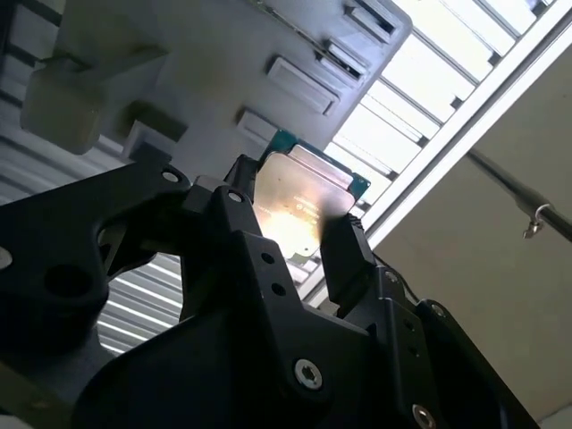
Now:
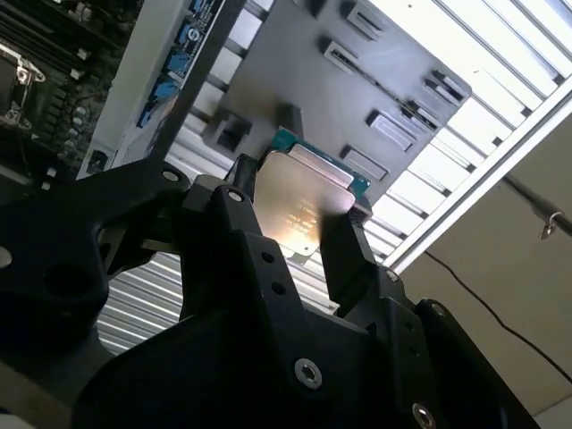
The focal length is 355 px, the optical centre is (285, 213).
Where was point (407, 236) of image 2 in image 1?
hidden
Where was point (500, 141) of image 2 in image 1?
[460, 102]
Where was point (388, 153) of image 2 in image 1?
[303, 118]
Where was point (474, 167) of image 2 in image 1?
[426, 140]
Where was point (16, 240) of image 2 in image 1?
on the gripper
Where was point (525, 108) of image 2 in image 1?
[493, 54]
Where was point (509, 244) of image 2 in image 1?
[501, 245]
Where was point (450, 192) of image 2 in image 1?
[396, 175]
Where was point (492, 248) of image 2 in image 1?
[483, 250]
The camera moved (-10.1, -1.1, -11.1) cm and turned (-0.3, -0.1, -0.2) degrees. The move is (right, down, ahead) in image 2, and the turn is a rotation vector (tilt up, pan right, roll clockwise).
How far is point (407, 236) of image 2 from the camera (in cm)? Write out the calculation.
Match in image 1: hidden, so can't triangulate
Estimated depth ≈ 47.5 cm
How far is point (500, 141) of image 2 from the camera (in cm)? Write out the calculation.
Match in image 1: (460, 102)
Lens distortion: small
Corrected for the turn = (460, 102) rotated by (0.3, 0.1, 0.2) degrees = (461, 100)
Disparity in y = 100 - 141 = -41 px
Pixels from centre = 100 - 213 = -113 px
Depth = (focal length × move down - pixels from centre × move ahead) / disparity = (355 × (-1.1) - (-113) × (-11.1)) / (-41) = (-390.5 - 1254.3) / (-41) = -1644.8 / (-41) = 40.1 cm
